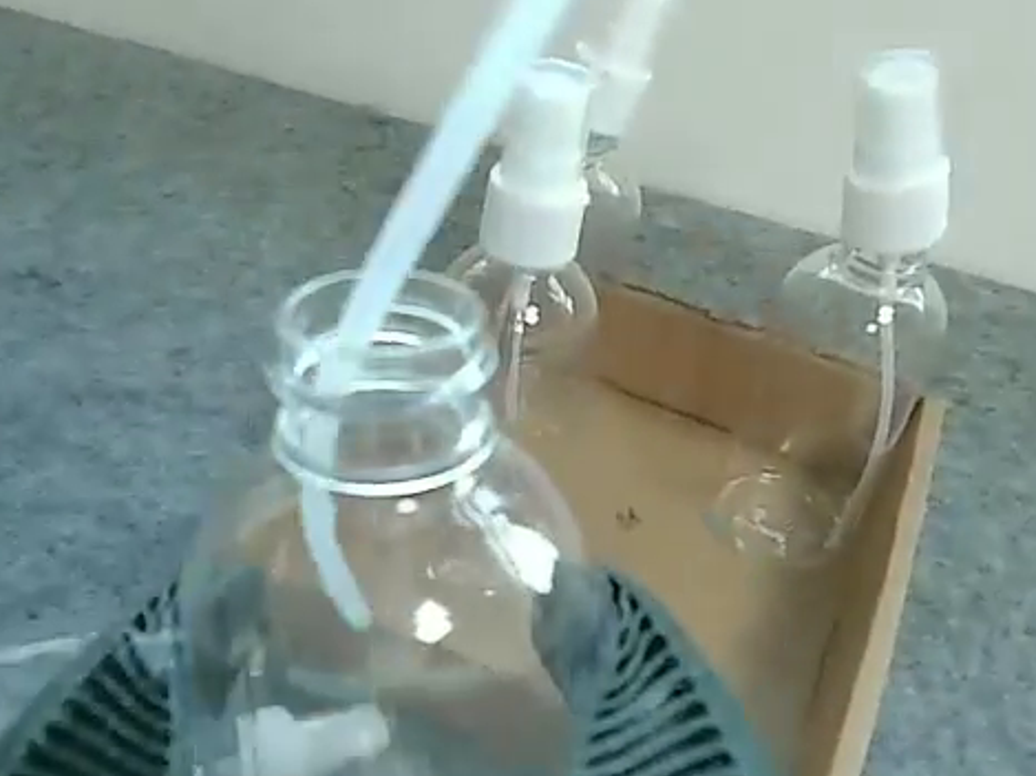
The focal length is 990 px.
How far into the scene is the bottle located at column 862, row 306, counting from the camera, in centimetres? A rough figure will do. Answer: The z-distance from the camera to the bottle located at column 862, row 306 is 24 centimetres.
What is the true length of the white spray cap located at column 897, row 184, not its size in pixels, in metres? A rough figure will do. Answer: The longest visible dimension of the white spray cap located at column 897, row 184 is 0.04 metres.
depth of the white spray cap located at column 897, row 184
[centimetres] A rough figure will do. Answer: Looking through the camera, the white spray cap located at column 897, row 184 is about 22 centimetres away.
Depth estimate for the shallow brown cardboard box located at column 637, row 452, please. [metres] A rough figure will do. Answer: In camera coordinates, the shallow brown cardboard box located at column 637, row 452 has a depth of 0.32 metres.
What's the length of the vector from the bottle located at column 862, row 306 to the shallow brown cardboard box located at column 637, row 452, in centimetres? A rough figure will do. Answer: The straight-line distance between the bottle located at column 862, row 306 and the shallow brown cardboard box located at column 637, row 452 is 10 centimetres.
